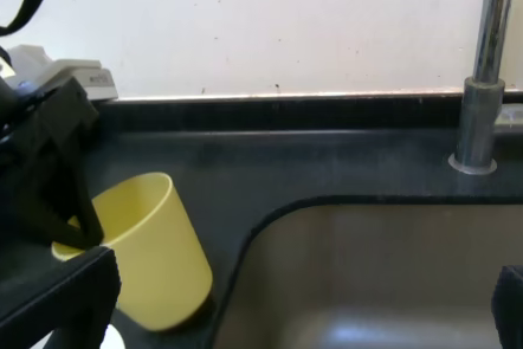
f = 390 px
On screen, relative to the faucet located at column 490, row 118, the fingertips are lower.
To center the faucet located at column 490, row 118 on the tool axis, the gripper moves 17.4cm right and 8.3cm down.
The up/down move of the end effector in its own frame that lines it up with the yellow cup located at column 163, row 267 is 10.4cm down.
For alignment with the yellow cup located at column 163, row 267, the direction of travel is left.
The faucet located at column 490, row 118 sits 33.5cm from the gripper's fingertips.
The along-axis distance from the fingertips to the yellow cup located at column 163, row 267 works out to 10.0cm.
